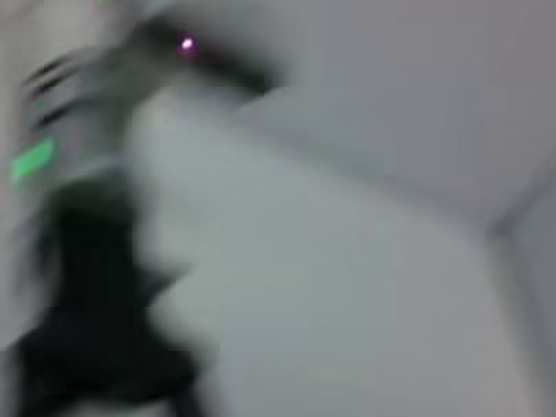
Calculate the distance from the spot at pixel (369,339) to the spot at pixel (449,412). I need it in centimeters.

8.4 centimeters

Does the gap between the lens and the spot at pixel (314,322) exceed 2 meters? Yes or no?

no

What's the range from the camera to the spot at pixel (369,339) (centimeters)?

69.2 centimeters

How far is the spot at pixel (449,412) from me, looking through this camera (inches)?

26.1 inches

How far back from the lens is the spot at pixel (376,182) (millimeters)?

889 millimeters

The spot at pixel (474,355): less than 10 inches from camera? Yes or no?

no

